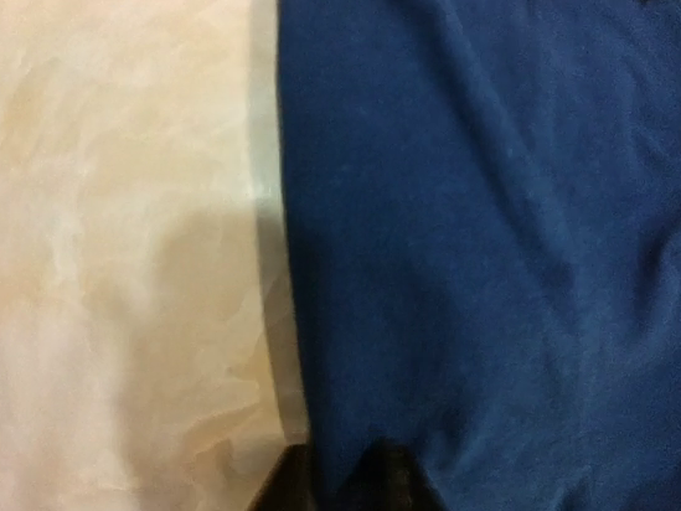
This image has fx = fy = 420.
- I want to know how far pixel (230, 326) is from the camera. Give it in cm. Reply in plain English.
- The camera sees pixel (230, 326) at a depth of 10 centimeters.
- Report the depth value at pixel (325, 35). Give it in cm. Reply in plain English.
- The camera is separated from pixel (325, 35) by 10 centimeters.
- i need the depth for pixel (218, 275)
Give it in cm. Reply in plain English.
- The range from the camera to pixel (218, 275) is 10 centimeters.
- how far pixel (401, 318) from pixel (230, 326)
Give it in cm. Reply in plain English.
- The vector from pixel (401, 318) to pixel (230, 326) has a length of 4 centimeters.
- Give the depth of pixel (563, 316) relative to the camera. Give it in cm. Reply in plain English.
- The estimated depth of pixel (563, 316) from the camera is 10 centimeters.
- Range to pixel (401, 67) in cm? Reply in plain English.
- Seen from the camera, pixel (401, 67) lies at a depth of 10 centimeters.
